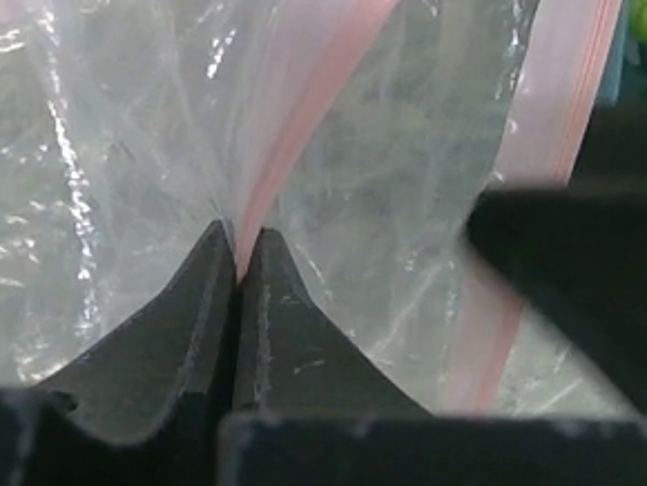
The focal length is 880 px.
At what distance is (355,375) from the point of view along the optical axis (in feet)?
0.28

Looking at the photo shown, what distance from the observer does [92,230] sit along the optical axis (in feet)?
0.94

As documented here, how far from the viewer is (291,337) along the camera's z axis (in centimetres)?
9.6

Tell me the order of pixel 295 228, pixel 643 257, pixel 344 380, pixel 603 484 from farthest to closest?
pixel 295 228 → pixel 643 257 → pixel 344 380 → pixel 603 484

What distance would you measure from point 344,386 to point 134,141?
0.21m

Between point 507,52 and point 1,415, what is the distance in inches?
12.45

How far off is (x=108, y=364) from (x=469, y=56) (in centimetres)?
26.2

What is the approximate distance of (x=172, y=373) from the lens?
0.09 m

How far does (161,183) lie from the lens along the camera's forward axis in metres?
0.29

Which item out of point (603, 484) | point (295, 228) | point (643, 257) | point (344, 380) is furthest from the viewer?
point (295, 228)

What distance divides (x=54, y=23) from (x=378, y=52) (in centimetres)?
11.3

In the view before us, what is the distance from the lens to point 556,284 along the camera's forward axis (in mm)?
142

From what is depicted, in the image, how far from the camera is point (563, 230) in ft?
0.45

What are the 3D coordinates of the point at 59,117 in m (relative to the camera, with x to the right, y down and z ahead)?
(-0.085, -0.040, 0.275)

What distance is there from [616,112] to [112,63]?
0.528ft

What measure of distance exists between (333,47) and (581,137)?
0.07 m

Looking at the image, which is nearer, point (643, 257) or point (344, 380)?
point (344, 380)

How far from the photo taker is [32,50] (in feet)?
0.88

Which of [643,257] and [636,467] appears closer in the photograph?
[636,467]

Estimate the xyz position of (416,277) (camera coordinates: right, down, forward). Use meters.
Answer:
(0.035, 0.012, 0.340)

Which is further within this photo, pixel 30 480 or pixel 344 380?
pixel 344 380

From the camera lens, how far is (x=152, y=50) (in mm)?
278

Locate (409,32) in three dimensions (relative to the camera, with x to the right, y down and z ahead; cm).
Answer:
(3.1, -7.7, 31.3)
